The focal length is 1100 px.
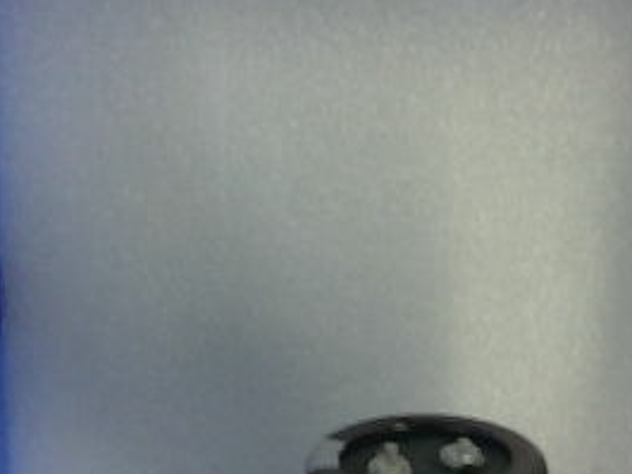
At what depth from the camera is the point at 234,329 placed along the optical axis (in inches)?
7.74

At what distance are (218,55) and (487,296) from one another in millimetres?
63

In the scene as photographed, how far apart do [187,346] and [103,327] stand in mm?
15

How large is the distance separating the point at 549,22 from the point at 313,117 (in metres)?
0.043

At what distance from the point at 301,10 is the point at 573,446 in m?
0.089

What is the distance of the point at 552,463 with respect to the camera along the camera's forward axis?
19.3 cm

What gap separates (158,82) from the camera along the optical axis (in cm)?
19.2

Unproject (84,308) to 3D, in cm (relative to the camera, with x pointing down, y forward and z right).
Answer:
(1.3, 19.9, -4.1)

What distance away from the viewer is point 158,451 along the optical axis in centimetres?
20.1

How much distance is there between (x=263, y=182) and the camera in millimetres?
192

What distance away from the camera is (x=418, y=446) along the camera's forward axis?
0.151m

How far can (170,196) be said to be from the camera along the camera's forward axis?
0.638 ft

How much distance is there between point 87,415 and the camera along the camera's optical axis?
0.663ft

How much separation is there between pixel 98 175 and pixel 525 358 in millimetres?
81

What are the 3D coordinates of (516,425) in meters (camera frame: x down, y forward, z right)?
(0.033, 0.193, 0.035)

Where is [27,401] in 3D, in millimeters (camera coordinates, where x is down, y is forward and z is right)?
(30, 203, -52)

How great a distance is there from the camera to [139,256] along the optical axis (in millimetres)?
197
